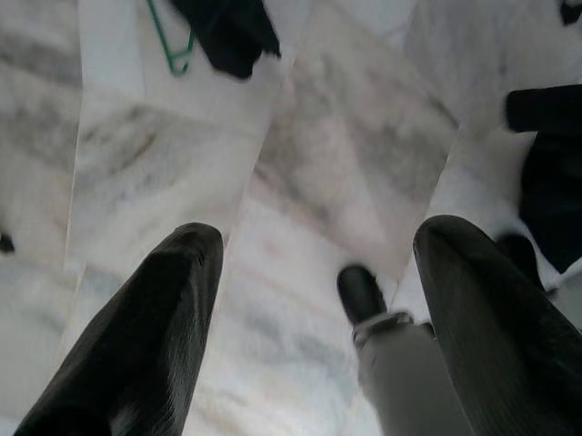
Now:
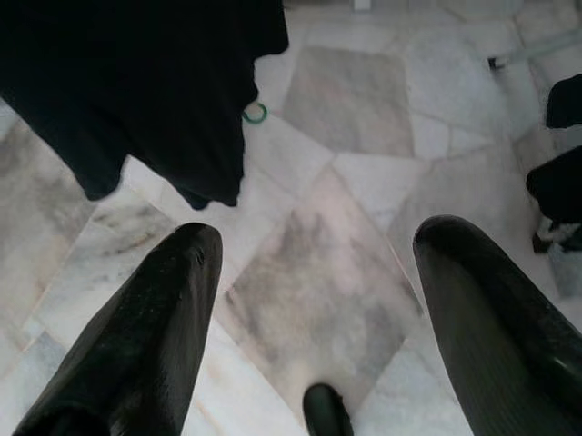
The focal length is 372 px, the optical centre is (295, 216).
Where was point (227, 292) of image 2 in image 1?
[256, 168]
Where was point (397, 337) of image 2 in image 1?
[440, 157]
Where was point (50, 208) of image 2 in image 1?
[27, 144]
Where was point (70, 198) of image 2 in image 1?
[44, 125]
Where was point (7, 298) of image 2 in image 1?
[32, 247]
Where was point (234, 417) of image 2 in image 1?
[304, 278]
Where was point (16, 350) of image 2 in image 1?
[68, 290]
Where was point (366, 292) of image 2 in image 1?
[398, 122]
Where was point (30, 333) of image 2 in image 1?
[74, 272]
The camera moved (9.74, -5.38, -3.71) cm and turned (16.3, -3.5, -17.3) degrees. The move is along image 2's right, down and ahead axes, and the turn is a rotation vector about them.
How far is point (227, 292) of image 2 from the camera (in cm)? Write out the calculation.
Match in image 1: (256, 168)
Lens distortion: small
Corrected for the turn = (256, 168) rotated by (-16.3, 3.5, 17.3) degrees = (279, 267)
Disparity in x = 279 - 227 = 52 px
Pixels from centre = 279 - 295 = -16 px
Depth = (focal length * move right - pixels from centre * move ahead) / disparity = (372 * 9.74 - (-16) * (-3.71)) / 52 = (3623.28 - 59.36) / 52 = 3563.92 / 52 = 68.5 cm
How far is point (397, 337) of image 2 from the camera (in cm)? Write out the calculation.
Match in image 1: (440, 157)
Lens distortion: small
Corrected for the turn = (440, 157) rotated by (-16.3, 3.5, 17.3) degrees = (464, 313)
Disparity in x = 464 - 397 = 67 px
Pixels from centre = 464 - 295 = 169 px
Depth = (focal length * move right - pixels from centre * move ahead) / disparity = (372 * 9.74 - 169 * (-3.71)) / 67 = (3623.28 - (-626.99)) / 67 = 4250.27 / 67 = 63.4 cm
